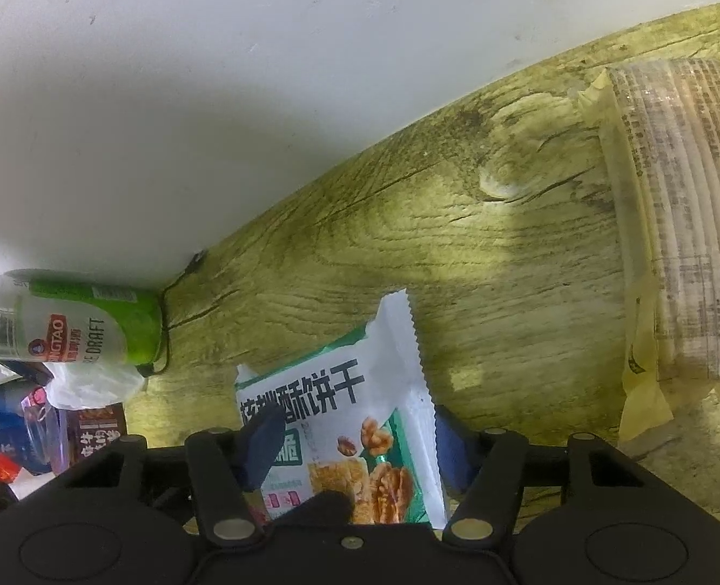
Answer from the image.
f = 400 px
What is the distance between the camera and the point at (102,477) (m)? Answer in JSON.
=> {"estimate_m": 0.068}
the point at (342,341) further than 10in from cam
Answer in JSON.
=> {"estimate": false}
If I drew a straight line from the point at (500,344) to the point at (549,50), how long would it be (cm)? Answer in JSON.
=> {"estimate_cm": 13.1}
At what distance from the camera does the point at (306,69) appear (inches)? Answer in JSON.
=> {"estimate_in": 5.6}
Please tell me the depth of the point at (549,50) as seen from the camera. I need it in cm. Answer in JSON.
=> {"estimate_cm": 14.0}
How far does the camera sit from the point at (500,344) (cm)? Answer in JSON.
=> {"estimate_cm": 14.9}
